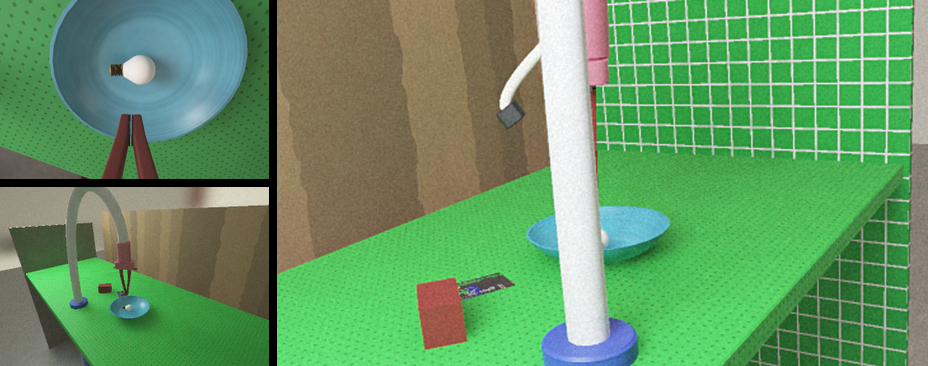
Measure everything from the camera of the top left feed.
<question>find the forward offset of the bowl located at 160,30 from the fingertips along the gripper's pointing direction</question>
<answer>91 mm along the approach axis.</answer>
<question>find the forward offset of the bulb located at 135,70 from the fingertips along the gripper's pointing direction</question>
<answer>62 mm along the approach axis.</answer>
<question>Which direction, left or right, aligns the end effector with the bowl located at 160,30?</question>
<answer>The bowl located at 160,30? right.</answer>
